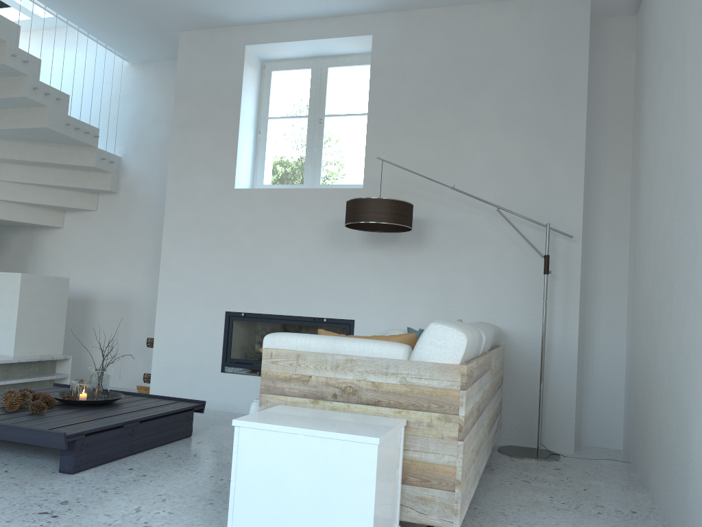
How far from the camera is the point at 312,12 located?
15.9 feet

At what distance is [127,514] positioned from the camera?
2446mm

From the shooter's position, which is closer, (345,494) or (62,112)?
(345,494)

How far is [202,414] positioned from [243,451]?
9.54 ft

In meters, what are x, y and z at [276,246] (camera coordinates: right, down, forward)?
(-0.60, -0.20, 4.91)

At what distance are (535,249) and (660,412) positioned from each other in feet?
4.62

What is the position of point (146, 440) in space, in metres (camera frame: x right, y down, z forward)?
(-1.17, 0.96, 3.47)

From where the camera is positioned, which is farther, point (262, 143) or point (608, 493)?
point (262, 143)

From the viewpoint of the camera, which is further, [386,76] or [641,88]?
[386,76]

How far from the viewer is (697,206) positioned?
8.09 feet

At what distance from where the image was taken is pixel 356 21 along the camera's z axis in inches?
191

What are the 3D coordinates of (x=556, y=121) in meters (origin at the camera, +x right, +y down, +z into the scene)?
(1.46, -1.07, 4.33)

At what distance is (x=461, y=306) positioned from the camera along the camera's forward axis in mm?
4421

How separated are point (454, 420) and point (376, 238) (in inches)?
104

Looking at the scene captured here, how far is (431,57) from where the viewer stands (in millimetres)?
4644

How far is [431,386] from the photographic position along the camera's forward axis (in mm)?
2190

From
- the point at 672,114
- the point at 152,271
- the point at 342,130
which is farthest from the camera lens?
the point at 152,271

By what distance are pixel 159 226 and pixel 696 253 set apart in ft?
15.6

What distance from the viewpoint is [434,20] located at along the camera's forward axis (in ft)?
15.3

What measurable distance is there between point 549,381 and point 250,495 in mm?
2811

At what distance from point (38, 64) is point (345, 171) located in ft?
8.90

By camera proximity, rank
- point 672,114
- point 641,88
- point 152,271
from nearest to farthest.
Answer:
point 672,114, point 641,88, point 152,271

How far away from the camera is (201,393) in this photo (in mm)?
5001
